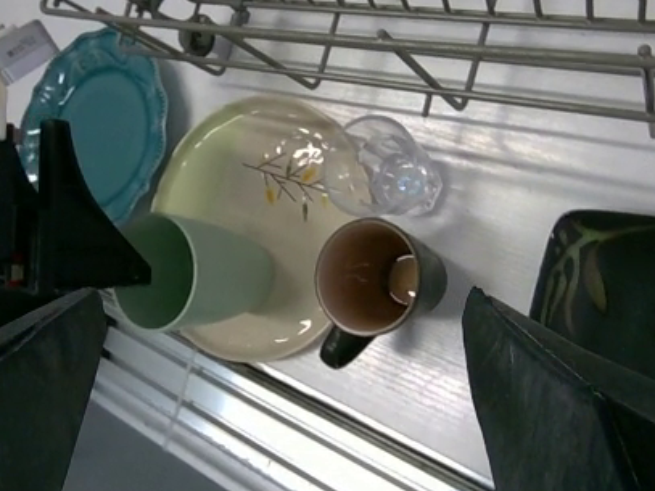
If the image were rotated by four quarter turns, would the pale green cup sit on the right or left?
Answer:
left
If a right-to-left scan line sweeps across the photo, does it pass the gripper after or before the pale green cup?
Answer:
before
